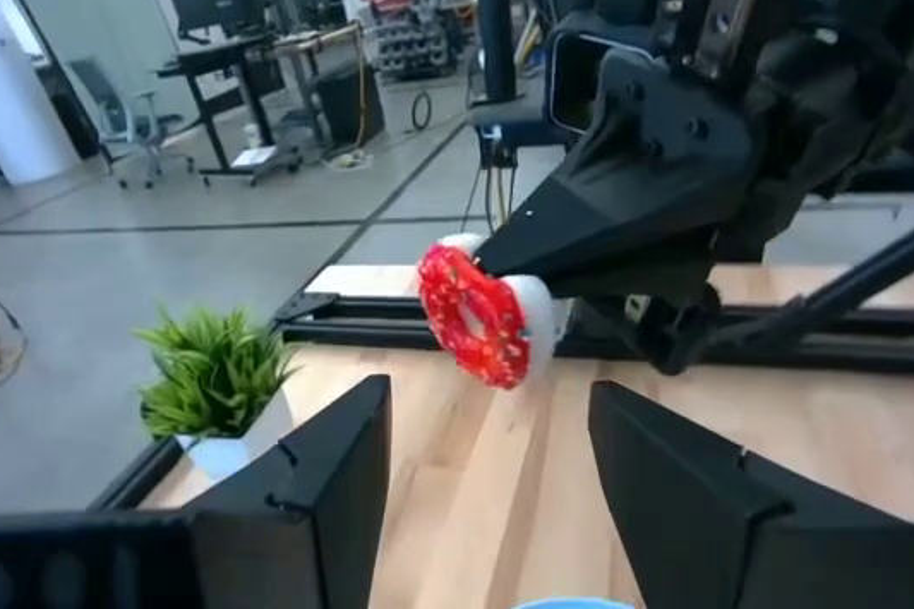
1. Distance of the small red-frosted donut @ (474, 318) from the lens (centimetres)?
15.8 cm
2. Along whichever side is longest, how long is the small red-frosted donut @ (474, 318) (centimetres)?
4.7 cm
